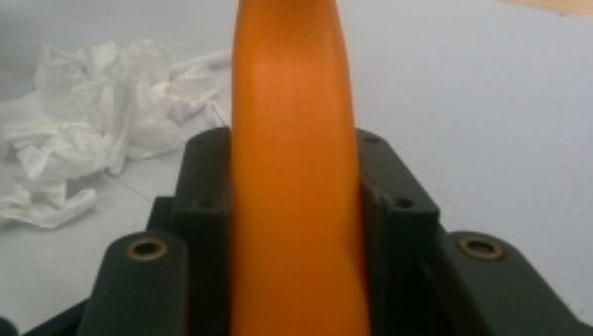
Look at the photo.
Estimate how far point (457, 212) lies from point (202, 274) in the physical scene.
~7.8 inches
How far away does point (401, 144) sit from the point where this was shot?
~11.3 inches
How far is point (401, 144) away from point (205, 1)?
~9.1 inches
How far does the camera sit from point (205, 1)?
~16.6 inches
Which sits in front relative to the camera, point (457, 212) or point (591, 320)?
point (591, 320)
